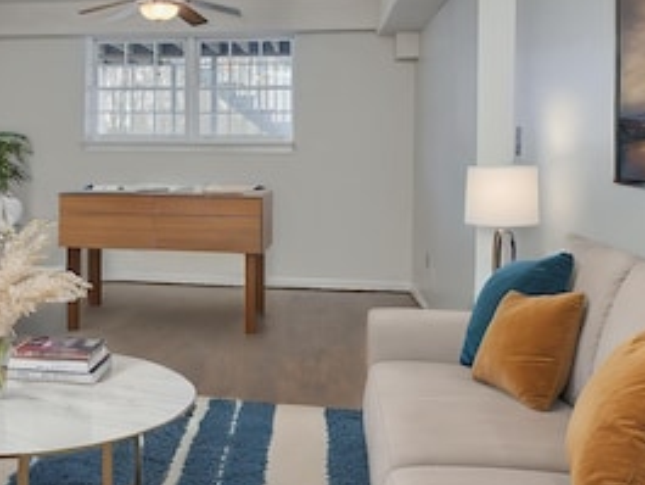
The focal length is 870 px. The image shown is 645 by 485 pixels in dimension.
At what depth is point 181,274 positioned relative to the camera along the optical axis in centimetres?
757

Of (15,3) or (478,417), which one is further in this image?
(15,3)

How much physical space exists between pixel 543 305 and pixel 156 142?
536 cm

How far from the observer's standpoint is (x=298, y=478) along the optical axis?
3.11 m

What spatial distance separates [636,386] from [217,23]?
235 inches

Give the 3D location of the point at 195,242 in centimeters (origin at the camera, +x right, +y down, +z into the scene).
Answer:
(-84, 0, 570)

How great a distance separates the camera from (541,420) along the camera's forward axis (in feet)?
8.12

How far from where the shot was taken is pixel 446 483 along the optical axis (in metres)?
1.97

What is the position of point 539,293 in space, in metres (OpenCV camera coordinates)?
(0.66, 0.15, 2.90)

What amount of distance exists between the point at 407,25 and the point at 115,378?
487cm

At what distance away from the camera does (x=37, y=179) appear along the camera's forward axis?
24.6 ft

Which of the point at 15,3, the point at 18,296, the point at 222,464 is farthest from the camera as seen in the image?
the point at 15,3

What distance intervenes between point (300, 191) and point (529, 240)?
11.9 ft

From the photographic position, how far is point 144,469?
311 centimetres

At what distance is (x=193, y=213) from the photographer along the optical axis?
5684 mm

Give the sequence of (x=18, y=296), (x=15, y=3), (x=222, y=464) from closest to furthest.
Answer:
(x=18, y=296) → (x=222, y=464) → (x=15, y=3)

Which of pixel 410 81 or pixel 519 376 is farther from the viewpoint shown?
pixel 410 81

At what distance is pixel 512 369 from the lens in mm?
2625

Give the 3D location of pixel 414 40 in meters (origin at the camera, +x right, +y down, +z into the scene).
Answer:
(0.73, -1.64, 7.11)

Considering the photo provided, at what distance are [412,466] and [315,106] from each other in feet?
18.3

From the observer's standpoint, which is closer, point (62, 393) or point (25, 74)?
point (62, 393)

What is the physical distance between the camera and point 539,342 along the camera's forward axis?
260cm

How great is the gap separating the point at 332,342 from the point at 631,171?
114 inches
